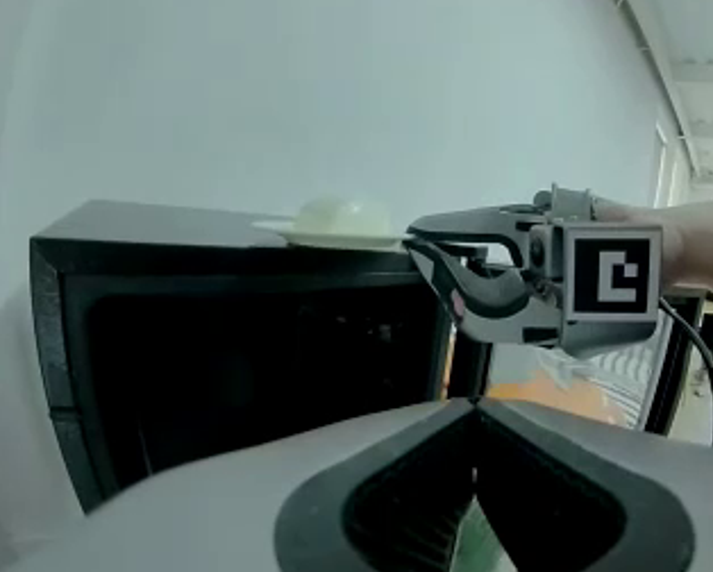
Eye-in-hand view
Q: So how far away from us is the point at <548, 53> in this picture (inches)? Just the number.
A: 43.6
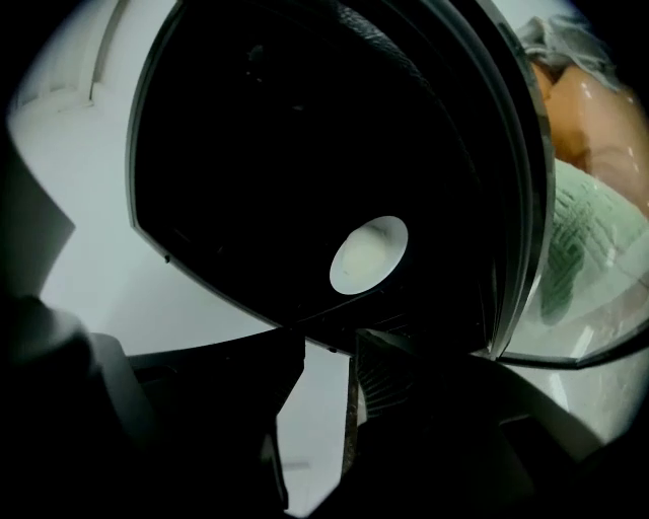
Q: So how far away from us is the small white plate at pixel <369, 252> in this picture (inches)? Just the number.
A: 8.4
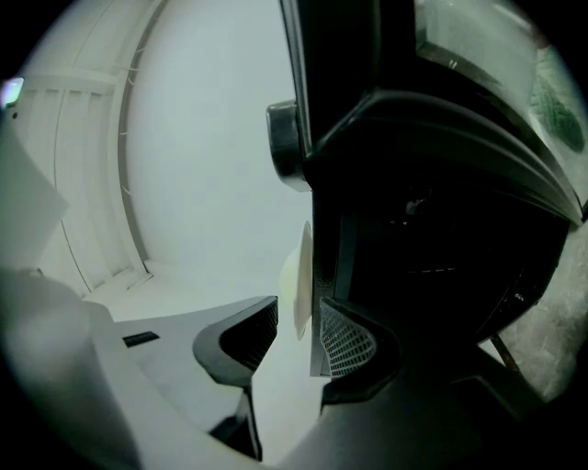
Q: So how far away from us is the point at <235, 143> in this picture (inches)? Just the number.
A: 23.3
